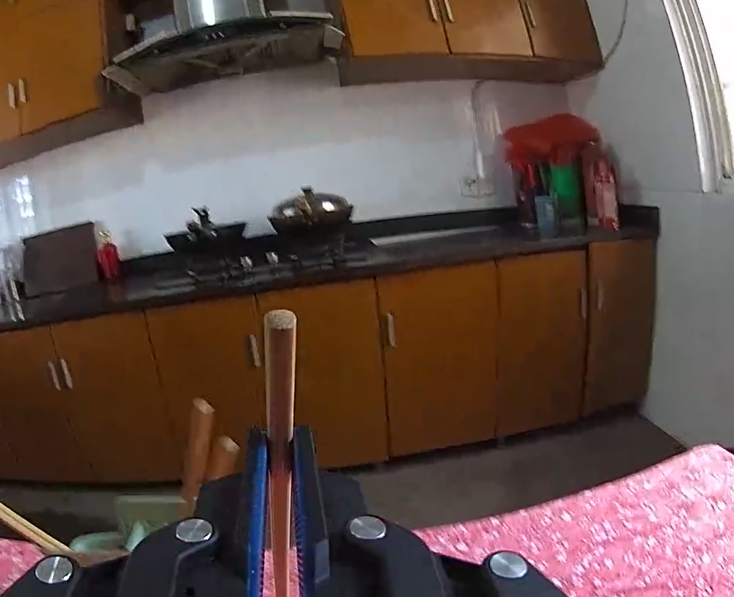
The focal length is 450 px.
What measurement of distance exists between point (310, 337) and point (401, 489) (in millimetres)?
637

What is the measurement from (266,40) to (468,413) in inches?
61.34

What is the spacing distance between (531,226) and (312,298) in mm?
1058

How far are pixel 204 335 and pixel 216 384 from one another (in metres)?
0.180

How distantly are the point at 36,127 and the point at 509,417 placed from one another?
219.4 cm

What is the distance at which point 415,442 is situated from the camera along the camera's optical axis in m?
1.621

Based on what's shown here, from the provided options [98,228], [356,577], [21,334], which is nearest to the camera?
[356,577]

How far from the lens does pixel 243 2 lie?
1465 mm

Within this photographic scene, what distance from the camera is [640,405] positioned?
5.876 ft

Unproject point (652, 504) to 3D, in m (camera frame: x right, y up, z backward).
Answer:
(0.361, -0.233, -0.430)

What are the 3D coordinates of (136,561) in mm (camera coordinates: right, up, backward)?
(-35, -42, -56)

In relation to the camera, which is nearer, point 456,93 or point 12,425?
point 12,425

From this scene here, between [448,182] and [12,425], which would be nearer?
[12,425]

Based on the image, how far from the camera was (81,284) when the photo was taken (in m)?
1.802

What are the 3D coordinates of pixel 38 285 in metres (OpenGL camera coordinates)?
(-1.548, 0.087, -1.757)

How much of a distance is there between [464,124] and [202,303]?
4.684ft

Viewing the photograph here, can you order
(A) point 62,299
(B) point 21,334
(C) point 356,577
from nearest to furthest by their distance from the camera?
1. (C) point 356,577
2. (B) point 21,334
3. (A) point 62,299

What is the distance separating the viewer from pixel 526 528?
441 mm

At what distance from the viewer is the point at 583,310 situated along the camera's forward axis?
5.213 ft

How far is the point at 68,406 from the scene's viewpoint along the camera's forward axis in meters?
1.401

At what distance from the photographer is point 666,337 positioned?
158.8cm

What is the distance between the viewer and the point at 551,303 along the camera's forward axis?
1.567m

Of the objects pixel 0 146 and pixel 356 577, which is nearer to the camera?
pixel 356 577
